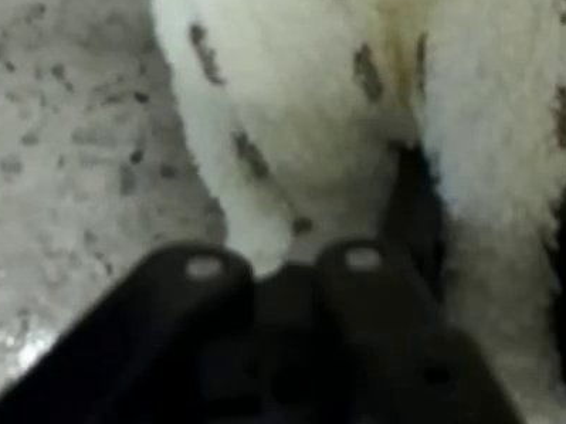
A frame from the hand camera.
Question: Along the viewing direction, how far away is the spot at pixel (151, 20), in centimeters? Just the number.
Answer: 17.4

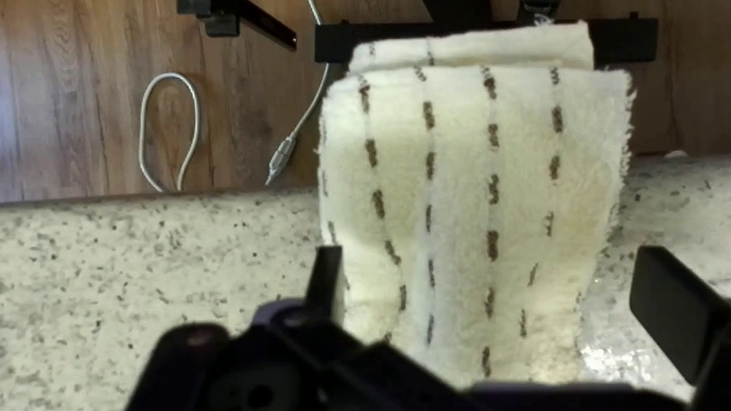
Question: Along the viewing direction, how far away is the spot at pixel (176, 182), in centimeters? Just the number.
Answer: 124.1

